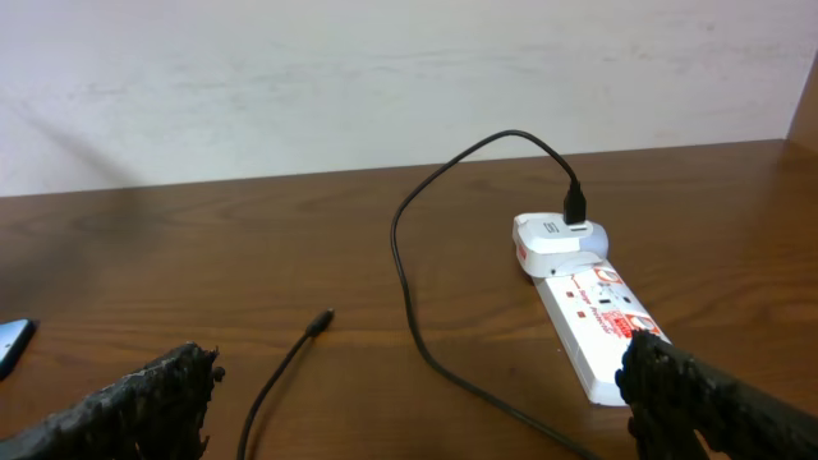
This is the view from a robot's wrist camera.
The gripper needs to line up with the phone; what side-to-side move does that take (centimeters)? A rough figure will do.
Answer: left: 33 centimeters
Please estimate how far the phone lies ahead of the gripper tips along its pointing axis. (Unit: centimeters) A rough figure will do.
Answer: 21 centimeters
